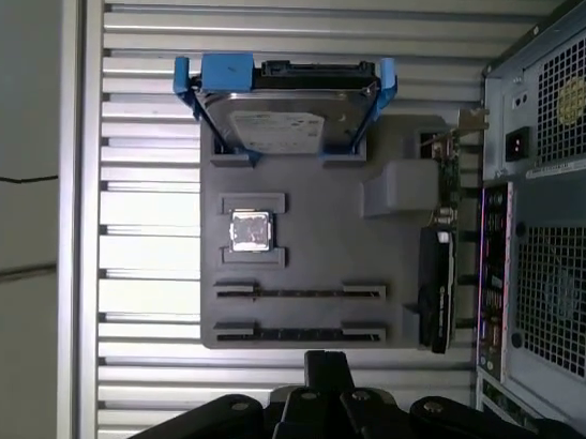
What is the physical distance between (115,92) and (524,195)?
13.69 inches

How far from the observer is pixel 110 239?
1.233ft

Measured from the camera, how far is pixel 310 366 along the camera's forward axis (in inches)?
5.60

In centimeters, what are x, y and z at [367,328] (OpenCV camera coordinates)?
(6.2, 9.1, 34.9)

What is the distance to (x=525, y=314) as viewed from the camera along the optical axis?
295mm

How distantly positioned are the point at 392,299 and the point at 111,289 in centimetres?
24.9

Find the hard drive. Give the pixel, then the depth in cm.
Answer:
(284,122), 27.1 cm

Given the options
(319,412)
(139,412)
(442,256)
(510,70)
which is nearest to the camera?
(319,412)

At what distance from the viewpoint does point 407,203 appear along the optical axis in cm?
23.5

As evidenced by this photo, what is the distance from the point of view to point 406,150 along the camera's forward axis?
0.360 meters

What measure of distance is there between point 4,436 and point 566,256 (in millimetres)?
1409

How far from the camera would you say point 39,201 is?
1140 mm

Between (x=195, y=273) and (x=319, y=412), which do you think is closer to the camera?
(x=319, y=412)

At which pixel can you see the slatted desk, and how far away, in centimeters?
(146, 133), 37.9 centimeters

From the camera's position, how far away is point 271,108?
9.66 inches

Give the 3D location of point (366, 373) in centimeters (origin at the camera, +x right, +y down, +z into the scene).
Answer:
(6.6, 13.7, 37.2)

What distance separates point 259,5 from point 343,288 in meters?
0.260

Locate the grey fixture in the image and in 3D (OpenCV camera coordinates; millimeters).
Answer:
[306,212], at (12, -6, 369)

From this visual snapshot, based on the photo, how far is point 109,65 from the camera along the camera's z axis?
1.246ft

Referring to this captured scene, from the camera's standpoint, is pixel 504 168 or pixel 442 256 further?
pixel 504 168
